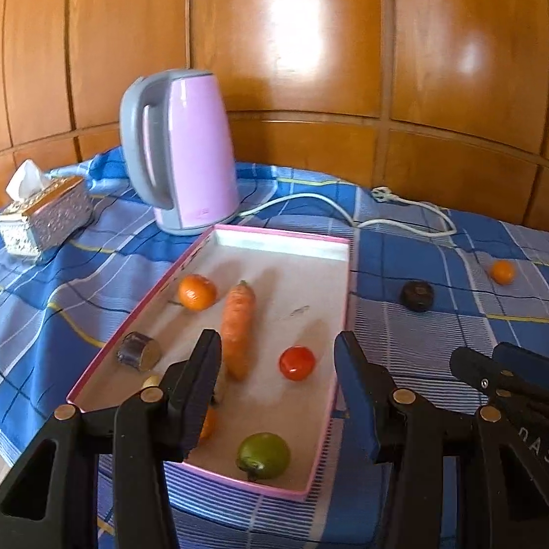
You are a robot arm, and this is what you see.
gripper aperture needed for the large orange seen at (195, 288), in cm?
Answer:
4
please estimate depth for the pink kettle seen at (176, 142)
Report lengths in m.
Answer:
0.36
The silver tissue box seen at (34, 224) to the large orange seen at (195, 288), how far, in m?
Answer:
0.32
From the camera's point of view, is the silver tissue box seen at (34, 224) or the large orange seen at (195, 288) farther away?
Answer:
silver tissue box
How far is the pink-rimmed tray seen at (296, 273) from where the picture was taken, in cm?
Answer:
35
